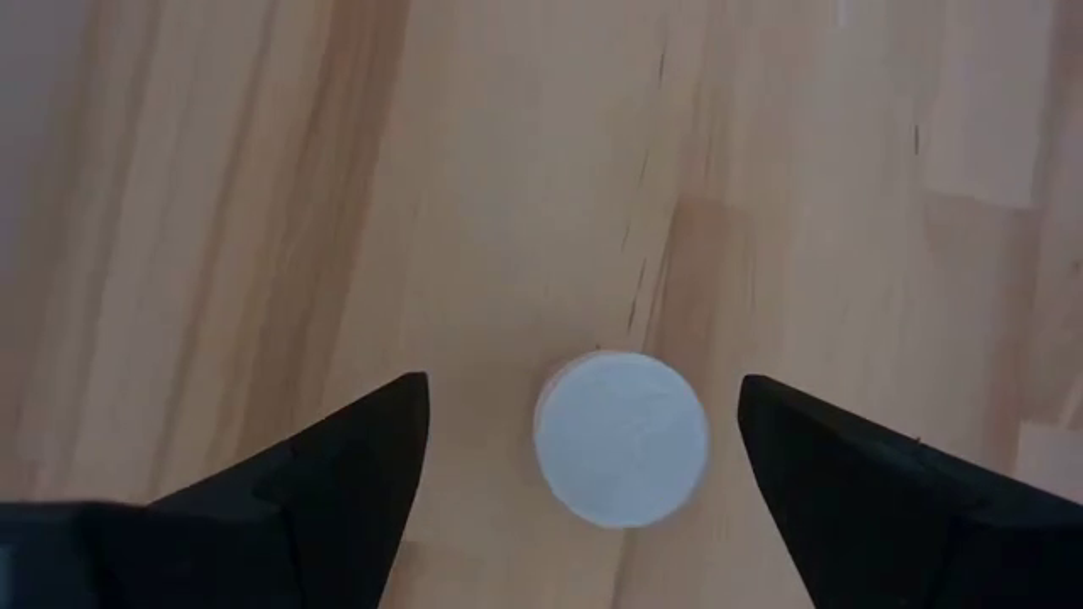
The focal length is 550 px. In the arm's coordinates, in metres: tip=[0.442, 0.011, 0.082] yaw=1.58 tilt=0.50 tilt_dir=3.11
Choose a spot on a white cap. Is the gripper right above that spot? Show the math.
White cap: at (621, 435)
Spot straight below the gripper: (591, 404)
Error right in the picture ≈ 0.006 m
Error up in the picture ≈ -0.006 m
Picture right, in the arm's axes = (cos(yaw), sin(yaw)) = (cos(1.58), sin(1.58)) = (-0.009, 1.000)
Picture up, in the arm's axes = (-sin(yaw), cos(yaw)) = (-1.000, -0.009)
Move = error right * picture right + error up * picture up = 0.006 * (-0.009, 1.000) + (-0.006) * (-1.000, -0.009) = (0.006, 0.006) m
New position = tip + move = (0.442, 0.011) + (0.006, 0.006) = (0.448, 0.017) m
Length of the move = sqrt(0.006^2 + 0.006^2) = 0.008 m
Lined up (within 0.02 m)? 0.008 < 0.02, so yes
